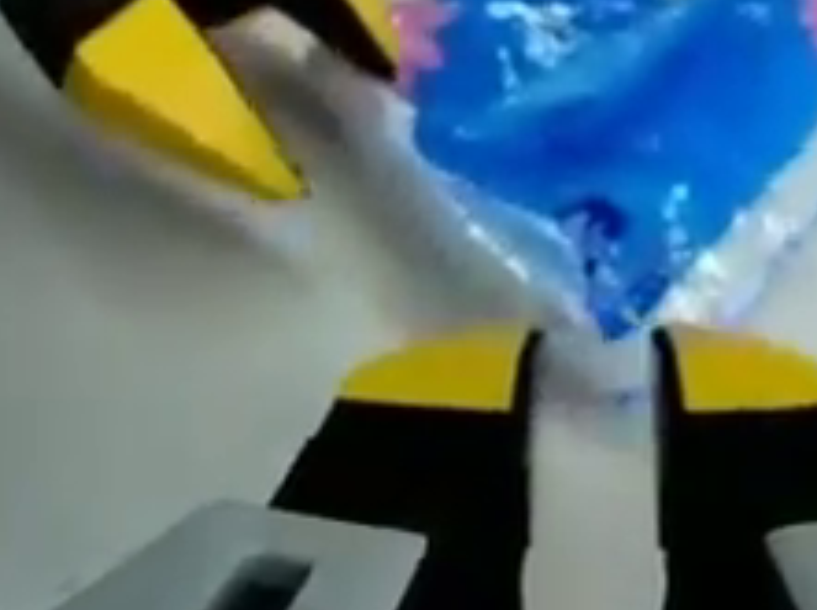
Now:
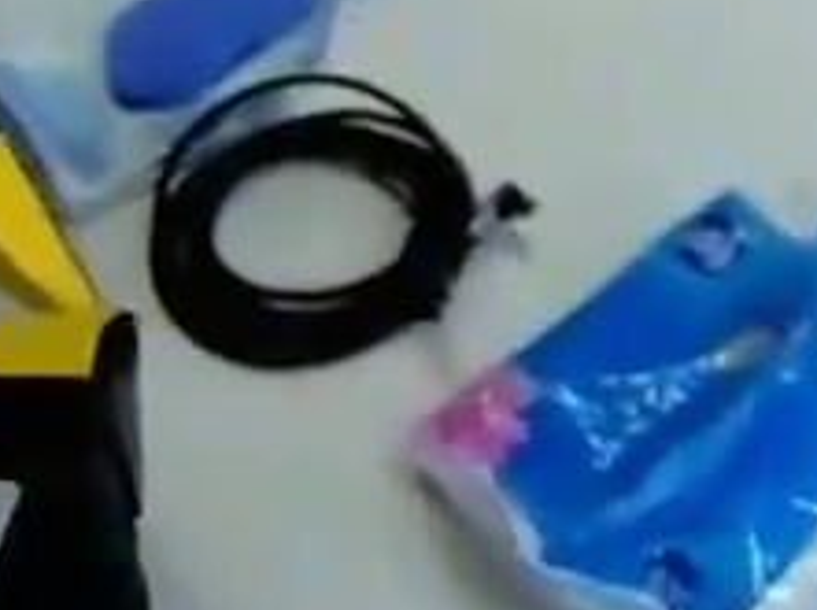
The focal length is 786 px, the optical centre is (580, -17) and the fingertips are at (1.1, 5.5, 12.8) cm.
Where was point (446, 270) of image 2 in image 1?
out of view
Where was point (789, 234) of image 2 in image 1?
out of view
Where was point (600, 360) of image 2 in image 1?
out of view
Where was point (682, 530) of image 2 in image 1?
[605, 167]
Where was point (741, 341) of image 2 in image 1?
out of view
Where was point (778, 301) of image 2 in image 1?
out of view
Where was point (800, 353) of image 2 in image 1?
out of view
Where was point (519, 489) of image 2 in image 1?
[422, 107]
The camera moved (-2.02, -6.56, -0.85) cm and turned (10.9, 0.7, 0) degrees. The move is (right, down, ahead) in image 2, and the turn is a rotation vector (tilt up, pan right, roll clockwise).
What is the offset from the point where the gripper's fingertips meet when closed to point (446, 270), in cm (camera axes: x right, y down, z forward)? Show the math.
In image 1: out of view, so can't triangulate
Estimated depth ≈ 22.2 cm
Right of the camera ≈ -4.0 cm
Down from the camera ≈ 8.6 cm
From the fingertips = (right, down, depth) − fingertips = (-4.0, 8.6, 22.2) − (1.1, 5.5, 12.8) = (-5.1, 3.1, 9.4) cm
Between the fingers? no
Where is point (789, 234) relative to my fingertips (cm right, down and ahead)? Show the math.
In image 1: out of view, so can't triangulate
Estimated depth ≈ 23.2 cm
Right of the camera ≈ 6.5 cm
Down from the camera ≈ 7.9 cm
From the fingertips = (right, down, depth) − fingertips = (6.5, 7.9, 23.2) − (1.1, 5.5, 12.8) = (5.4, 2.4, 10.4) cm
Between the fingers? no
